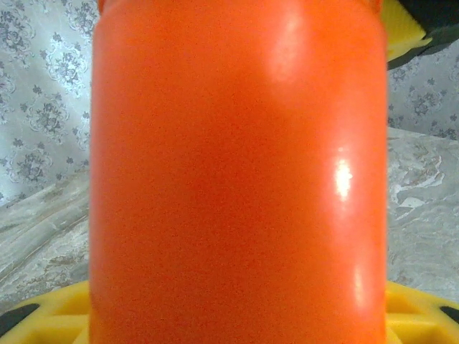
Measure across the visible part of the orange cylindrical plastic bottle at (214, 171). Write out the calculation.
Physical size ≈ 5.8 cm
Endpoints: (91, 171), (384, 171)
Apparent size = 384 - 91 = 293 px
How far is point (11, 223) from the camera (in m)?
0.397
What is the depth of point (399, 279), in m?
0.293
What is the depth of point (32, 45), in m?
0.413
